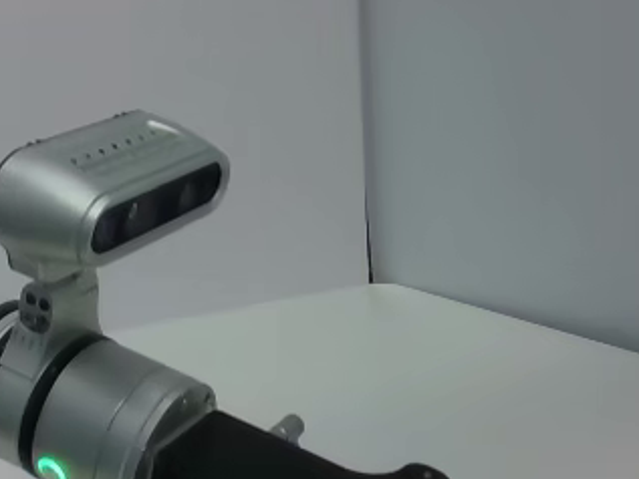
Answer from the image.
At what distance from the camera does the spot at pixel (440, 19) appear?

It's roughly 931 mm from the lens.

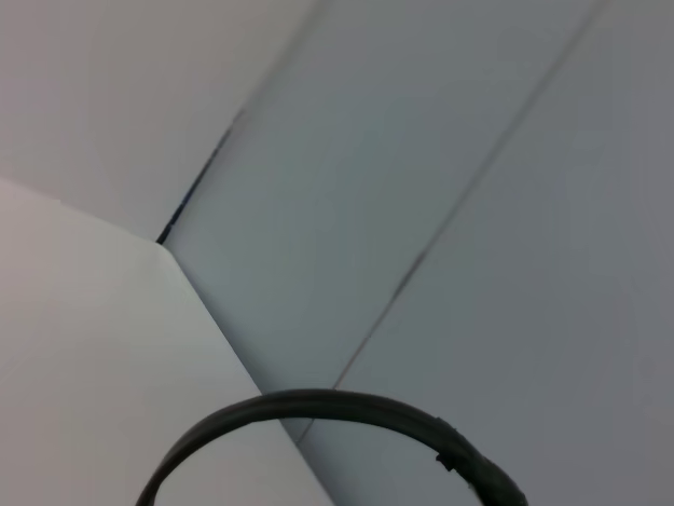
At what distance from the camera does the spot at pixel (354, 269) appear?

It's roughly 602 mm from the lens.

